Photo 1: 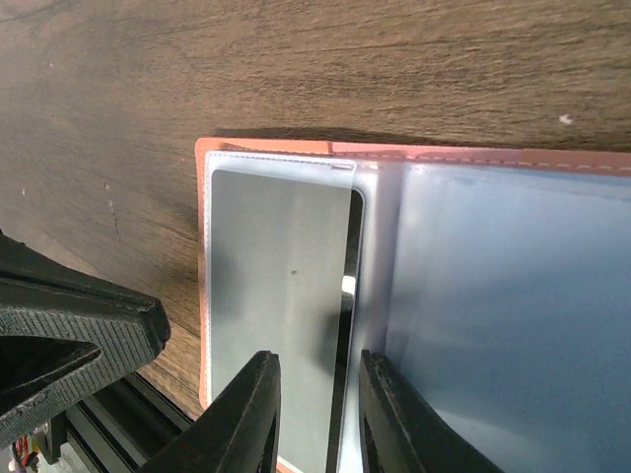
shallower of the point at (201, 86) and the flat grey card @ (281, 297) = the flat grey card @ (281, 297)
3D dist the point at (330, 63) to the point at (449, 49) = 1.3 in
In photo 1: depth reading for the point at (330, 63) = 4.0 in
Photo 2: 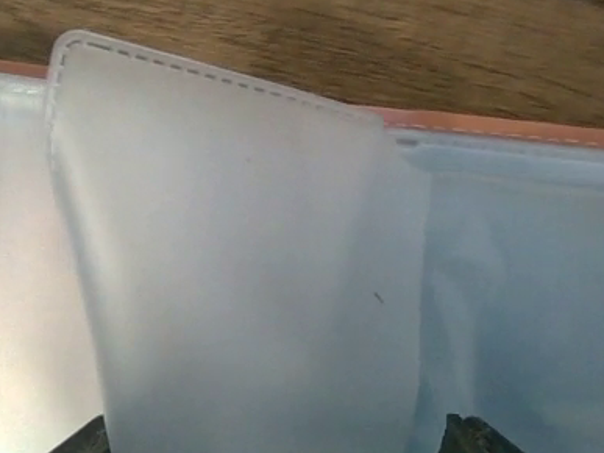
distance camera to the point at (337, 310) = 4.0 in
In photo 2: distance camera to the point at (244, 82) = 4.2 in
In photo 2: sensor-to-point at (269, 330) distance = 3.9 in
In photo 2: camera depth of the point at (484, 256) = 4.0 in
